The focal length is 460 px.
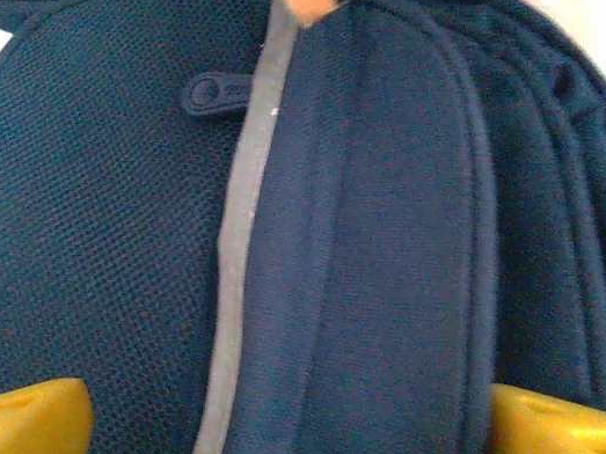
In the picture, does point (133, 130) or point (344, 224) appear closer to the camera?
point (344, 224)

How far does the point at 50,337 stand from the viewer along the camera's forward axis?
0.361 ft

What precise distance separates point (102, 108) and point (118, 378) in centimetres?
7.7

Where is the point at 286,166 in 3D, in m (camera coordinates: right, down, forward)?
(-0.004, -0.013, 0.100)

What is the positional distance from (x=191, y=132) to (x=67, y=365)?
0.219ft

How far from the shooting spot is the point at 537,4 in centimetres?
18.4

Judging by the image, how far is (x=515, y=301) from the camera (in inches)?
3.85

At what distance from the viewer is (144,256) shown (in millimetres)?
110

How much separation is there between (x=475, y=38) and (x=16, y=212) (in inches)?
5.29

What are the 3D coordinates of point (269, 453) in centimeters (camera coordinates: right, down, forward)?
(-0.6, 4.3, 8.4)

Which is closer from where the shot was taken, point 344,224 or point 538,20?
point 344,224

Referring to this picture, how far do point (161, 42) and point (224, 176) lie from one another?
0.173 ft

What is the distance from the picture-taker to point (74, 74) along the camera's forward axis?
5.41 inches

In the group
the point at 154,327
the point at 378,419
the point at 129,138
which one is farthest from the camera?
the point at 129,138

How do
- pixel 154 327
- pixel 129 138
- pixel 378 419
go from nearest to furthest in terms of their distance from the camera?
pixel 378 419 < pixel 154 327 < pixel 129 138

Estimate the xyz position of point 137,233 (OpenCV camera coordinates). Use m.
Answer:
(-0.042, 0.002, 0.113)

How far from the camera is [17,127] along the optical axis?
13.5cm

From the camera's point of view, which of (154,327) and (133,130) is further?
(133,130)

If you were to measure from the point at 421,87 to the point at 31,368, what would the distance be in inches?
4.57

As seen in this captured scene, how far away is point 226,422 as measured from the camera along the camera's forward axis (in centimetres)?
8.8

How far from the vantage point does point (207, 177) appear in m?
0.114

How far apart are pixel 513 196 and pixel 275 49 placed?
0.066 metres

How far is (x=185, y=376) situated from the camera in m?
0.100
